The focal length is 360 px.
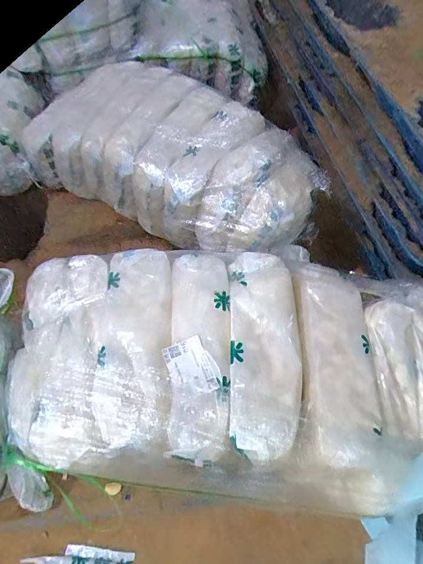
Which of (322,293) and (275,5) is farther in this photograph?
(275,5)

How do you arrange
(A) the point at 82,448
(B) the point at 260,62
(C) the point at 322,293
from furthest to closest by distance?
1. (B) the point at 260,62
2. (C) the point at 322,293
3. (A) the point at 82,448

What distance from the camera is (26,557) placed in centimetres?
60.0

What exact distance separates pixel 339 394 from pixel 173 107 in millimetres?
588

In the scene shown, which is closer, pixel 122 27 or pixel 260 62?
pixel 122 27

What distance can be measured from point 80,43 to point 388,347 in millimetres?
888

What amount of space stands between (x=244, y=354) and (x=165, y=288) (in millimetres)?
141

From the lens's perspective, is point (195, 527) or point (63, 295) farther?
point (195, 527)

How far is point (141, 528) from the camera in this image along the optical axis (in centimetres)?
62.9

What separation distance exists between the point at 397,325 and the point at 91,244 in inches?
23.44

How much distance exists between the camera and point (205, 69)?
2.984ft

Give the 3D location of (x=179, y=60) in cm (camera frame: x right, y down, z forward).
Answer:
(-8.0, -55.4, 89.8)

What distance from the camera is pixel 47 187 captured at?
828 mm

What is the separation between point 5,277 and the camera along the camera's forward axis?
49.4cm

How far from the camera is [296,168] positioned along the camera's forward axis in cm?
62.9

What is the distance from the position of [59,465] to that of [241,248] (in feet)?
1.393

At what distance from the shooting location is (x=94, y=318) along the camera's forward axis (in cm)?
47.5

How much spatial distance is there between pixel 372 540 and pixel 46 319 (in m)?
0.625

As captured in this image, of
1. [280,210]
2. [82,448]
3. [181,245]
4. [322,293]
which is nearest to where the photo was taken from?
[82,448]

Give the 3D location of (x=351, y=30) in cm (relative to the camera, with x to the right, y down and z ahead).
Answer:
(25.9, -46.4, 66.4)

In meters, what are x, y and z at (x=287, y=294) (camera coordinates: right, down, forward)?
(0.098, 0.015, 0.460)

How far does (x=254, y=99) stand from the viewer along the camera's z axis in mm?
1006

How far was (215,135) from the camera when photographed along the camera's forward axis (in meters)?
0.630
